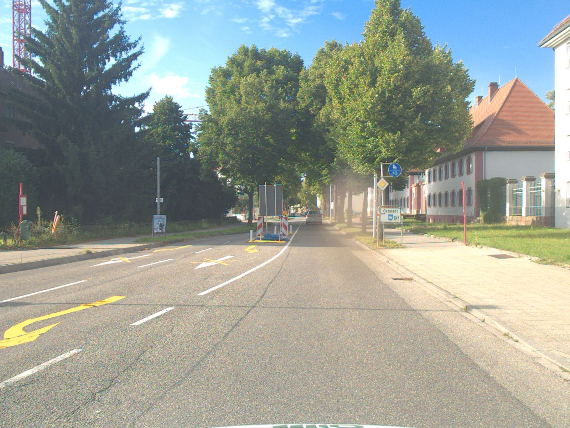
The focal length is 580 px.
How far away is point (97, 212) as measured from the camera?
36124mm

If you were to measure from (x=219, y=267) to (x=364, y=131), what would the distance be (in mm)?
11636

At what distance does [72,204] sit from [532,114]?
142 ft

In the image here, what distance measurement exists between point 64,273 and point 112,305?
5.63 metres

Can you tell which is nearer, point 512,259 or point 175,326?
point 175,326

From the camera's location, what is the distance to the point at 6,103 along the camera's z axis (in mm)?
33966

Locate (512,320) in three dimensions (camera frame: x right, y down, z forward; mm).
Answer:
(3316, 1480, 8395)

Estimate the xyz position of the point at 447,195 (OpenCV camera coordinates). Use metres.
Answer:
(18.43, -2.02, 64.96)

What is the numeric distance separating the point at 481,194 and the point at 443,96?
29626mm

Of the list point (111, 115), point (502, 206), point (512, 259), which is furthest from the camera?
point (502, 206)

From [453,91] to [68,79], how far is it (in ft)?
75.5

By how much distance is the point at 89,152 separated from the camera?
113 feet

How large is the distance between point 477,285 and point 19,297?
29.8ft

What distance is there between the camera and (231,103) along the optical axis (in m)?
50.2

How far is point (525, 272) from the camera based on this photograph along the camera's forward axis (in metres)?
14.5

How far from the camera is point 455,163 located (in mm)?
61811

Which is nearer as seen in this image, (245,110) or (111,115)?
(111,115)

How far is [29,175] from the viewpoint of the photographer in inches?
1273

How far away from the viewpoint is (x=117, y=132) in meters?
35.6

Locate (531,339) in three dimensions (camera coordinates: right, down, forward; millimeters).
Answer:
(3144, 1517, 7324)

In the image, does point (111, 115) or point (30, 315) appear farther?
point (111, 115)

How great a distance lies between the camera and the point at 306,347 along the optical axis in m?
6.74

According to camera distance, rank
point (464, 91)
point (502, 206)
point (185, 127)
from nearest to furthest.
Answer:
point (464, 91) → point (502, 206) → point (185, 127)
